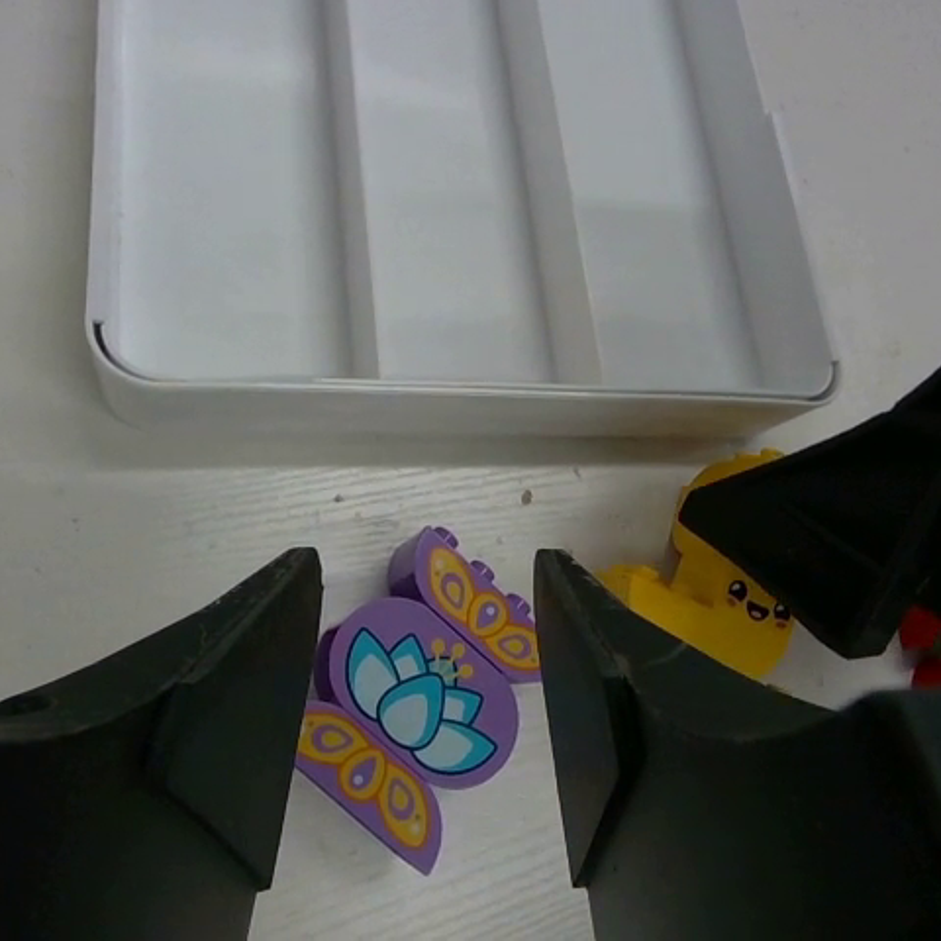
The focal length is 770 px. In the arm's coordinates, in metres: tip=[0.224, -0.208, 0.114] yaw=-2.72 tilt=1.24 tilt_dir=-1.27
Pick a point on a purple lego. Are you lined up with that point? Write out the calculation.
Purple lego: pixel (395, 665)
Going straight down, the gripper lands at: (355, 623)
Offset right in the picture ≈ 0.012 m
Offset up in the picture ≈ -0.012 m
Picture right, in the arm's axes = (cos(yaw), sin(yaw)) = (cos(-2.72), sin(-2.72)) = (-0.912, -0.409)
Picture up, in the arm's axes = (-sin(yaw), cos(yaw)) = (0.409, -0.912)
Move = offset right × picture right + offset up × picture up = 0.012 × (-0.912, -0.409) + (-0.012) × (0.409, -0.912) = (-0.016, 0.006) m
Target = tip + move = (0.224, -0.208) + (-0.016, 0.006) = (0.208, -0.202) m
Length of the move = √((-0.016)² + 0.006²) = 0.017 m
Lined up (within 0.02 m)? 0.017 < 0.02, so yes
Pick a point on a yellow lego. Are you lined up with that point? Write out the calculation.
Yellow lego: pixel (712, 606)
Going straight down, the gripper lands at: (355, 623)
Offset right in the picture ≈ 0.120 m
Offset up in the picture ≈ 0.010 m
Picture right, in the arm's axes = (cos(yaw), sin(yaw)) = (cos(-2.72), sin(-2.72)) = (-0.912, -0.409)
Picture up, in the arm's axes = (-sin(yaw), cos(yaw)) = (0.409, -0.912)
Move = offset right × picture right + offset up × picture up = 0.120 × (-0.912, -0.409) + 0.010 × (0.409, -0.912) = (-0.105, -0.058) m
Target = tip + move = (0.224, -0.208) + (-0.105, -0.058) = (0.119, -0.266) m
Length of the move = √((-0.105)² + (-0.058)²) = 0.120 m
Lined up (within 0.02 m)? 0.120 ≥ 0.02, so no
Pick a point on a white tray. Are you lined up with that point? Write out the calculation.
White tray: pixel (416, 216)
Going straight down, the gripper lands at: (355, 623)
Offset right in the picture ≈ 0.021 m
Offset up in the picture ≈ 0.161 m
Picture right, in the arm's axes = (cos(yaw), sin(yaw)) = (cos(-2.72), sin(-2.72)) = (-0.912, -0.409)
Picture up, in the arm's axes = (-sin(yaw), cos(yaw)) = (0.409, -0.912)
Move = offset right × picture right + offset up × picture up = 0.021 × (-0.912, -0.409) + 0.161 × (0.409, -0.912) = (0.047, -0.155) m
Target = tip + move = (0.224, -0.208) + (0.047, -0.155) = (0.271, -0.363) m
Length of the move = √(0.047² + (-0.155)²) = 0.162 m
Lined up (within 0.02 m)? 0.162 ≥ 0.02, so no
